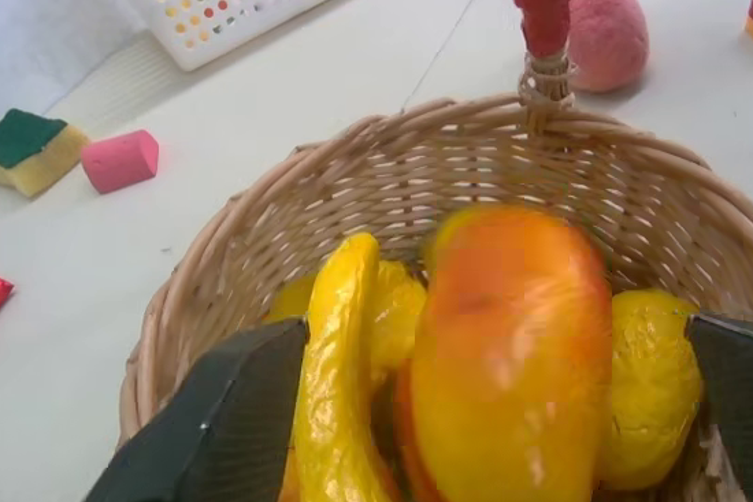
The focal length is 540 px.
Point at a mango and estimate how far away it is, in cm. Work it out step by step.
Position in the image: (511, 353)
Opposite edges: (412, 379), (609, 387)
Size in pixels = sqrt((609 - 412)^2 + (387 - 379)^2) = 197 px
True size ≈ 5.5 cm
Depth = focal length * true size / size in pixels = 540 * 5.5 / 197 = 15.1 cm
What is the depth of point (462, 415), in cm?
13.9
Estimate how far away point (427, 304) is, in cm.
17.3
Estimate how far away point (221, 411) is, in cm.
6.6
